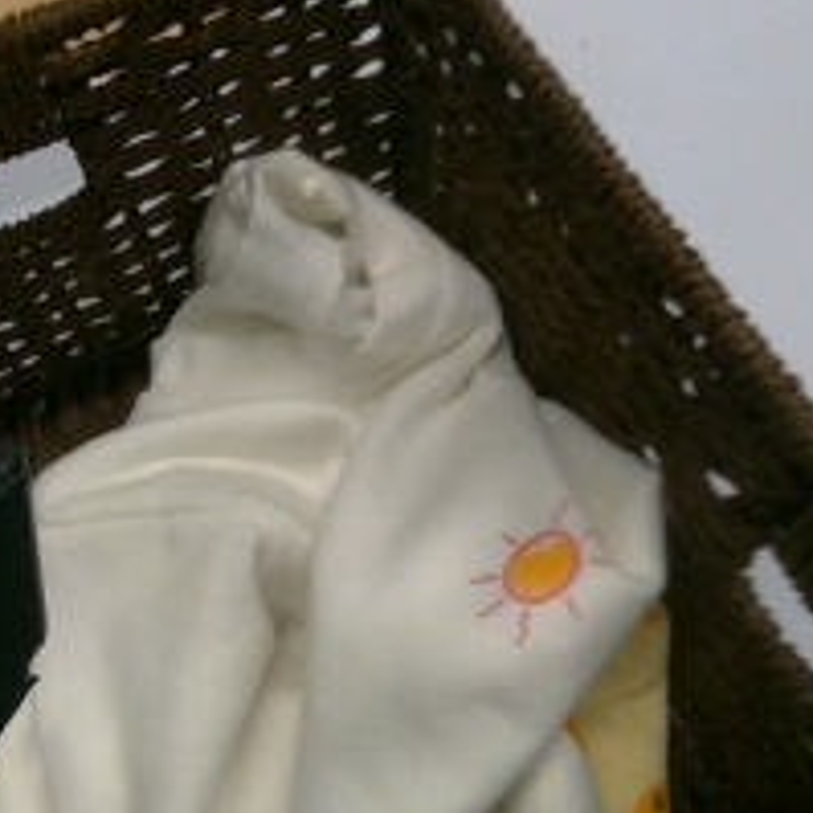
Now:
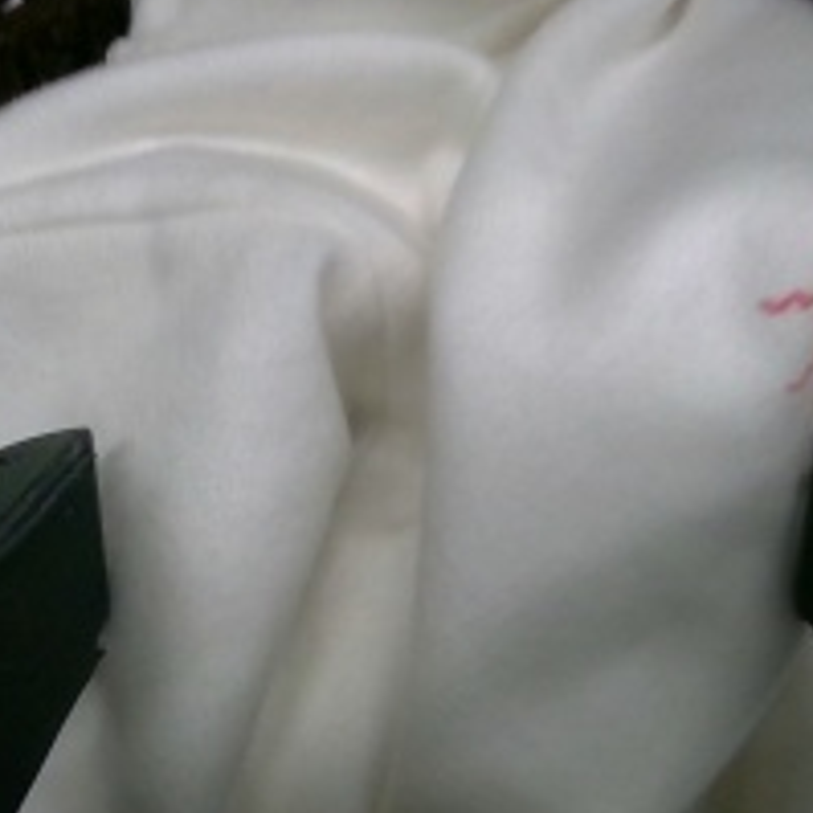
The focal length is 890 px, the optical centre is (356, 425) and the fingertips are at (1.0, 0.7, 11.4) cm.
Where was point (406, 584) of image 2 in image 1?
[299, 722]
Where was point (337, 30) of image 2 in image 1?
[270, 399]
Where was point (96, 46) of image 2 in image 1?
[125, 375]
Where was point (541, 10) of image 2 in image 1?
[385, 384]
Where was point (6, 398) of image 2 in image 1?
[79, 613]
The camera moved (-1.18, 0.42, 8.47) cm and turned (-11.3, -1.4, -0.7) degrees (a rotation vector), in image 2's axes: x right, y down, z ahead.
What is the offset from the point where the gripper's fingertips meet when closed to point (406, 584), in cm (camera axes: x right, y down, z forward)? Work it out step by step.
Same point in image 1: (299, 722)
Lens distortion: small
Without the rotation = (299, 722) rotated by (11.3, 1.4, 0.7) degrees = (320, 536)
Parallax in x = 320 - 406 = -86 px
Pixels from centre = 320 - 356 = -36 px
Depth = (focal length × move right - pixels from centre × move ahead) / parallax = (890 × (-1.18) - (-36) × 8.47) / (-86) = (-1050.2 - (-304.92)) / (-86) = -745.28 / (-86) = 8.7 cm
Right of the camera = (x - centre x) × depth / focal length = (406 - 356) × 8.7 / 890 = 0.5 cm
Down from the camera = (y - centre y) × depth / focal length = (584 - 425) × 8.7 / 890 = 1.6 cm
From the fingertips = (right, down, depth) - fingertips = (0.5, 1.6, 8.7) - (1.0, 0.7, 11.4) = (-0.5, 0.9, -2.7) cm
Would the fingertips close on that exact spot? maybe
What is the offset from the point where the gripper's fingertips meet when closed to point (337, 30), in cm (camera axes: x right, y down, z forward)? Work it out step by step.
Same point in image 1: (270, 399)
Lens distortion: small
Without the rotation = (270, 399) rotated by (11.3, 1.4, 0.7) degrees = (291, 219)
Parallax in y = 219 - 30 = 189 px
Pixels from centre = 219 - 425 = -206 px
Depth = (focal length × move down - pixels from centre × move ahead) / parallax = (890 × 0.42 - (-206) × 8.47) / 189 = (373.8 - (-1744.82)) / 189 = 2118.62 / 189 = 11.2 cm
Right of the camera = (x - centre x) × depth / focal length = (337 - 356) × 11.2 / 890 = -0.2 cm
Down from the camera = (y - centre y) × depth / focal length = (30 - 425) × 11.2 / 890 = -5.0 cm
From the fingertips = (right, down, depth) - fingertips = (-0.2, -5.0, 11.2) - (1.0, 0.7, 11.4) = (-1.2, -5.7, -0.2) cm
Would the fingertips close on that exact spot? no
